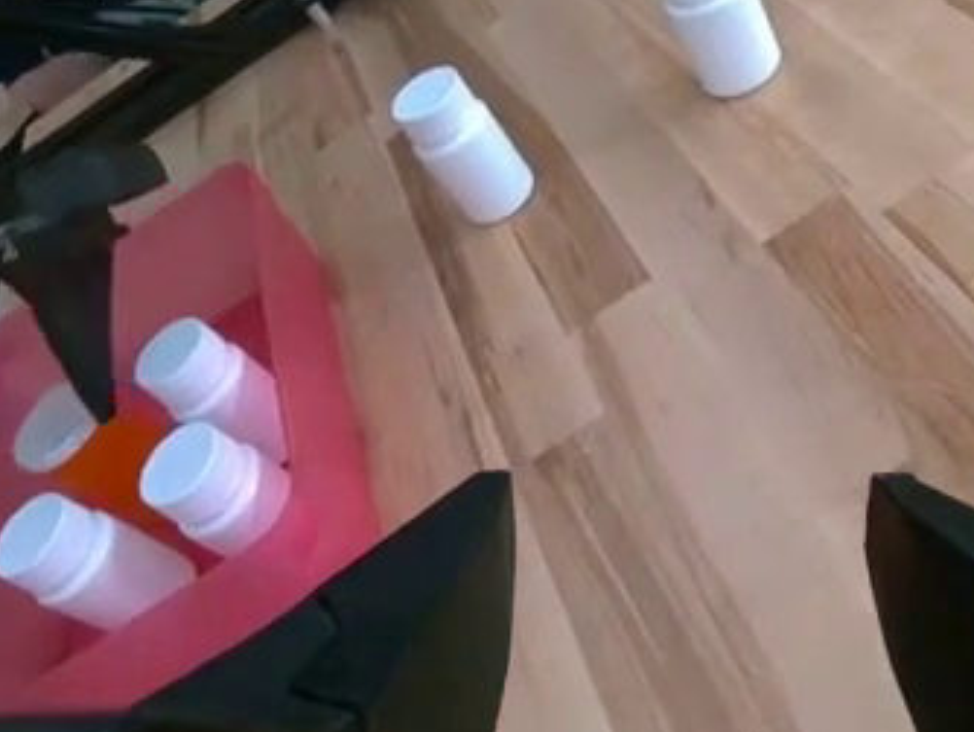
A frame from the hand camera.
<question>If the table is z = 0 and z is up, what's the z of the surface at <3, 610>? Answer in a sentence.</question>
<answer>Its height is 2.9 cm.</answer>
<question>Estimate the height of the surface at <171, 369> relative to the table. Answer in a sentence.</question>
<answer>Its height is 7.3 cm.</answer>
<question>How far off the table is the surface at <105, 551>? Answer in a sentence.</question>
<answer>Its height is 5.2 cm.</answer>
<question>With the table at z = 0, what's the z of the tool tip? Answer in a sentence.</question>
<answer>The drop is 18.4 cm.</answer>
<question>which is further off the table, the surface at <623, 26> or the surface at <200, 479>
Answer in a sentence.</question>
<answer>The surface at <200, 479> is higher.</answer>
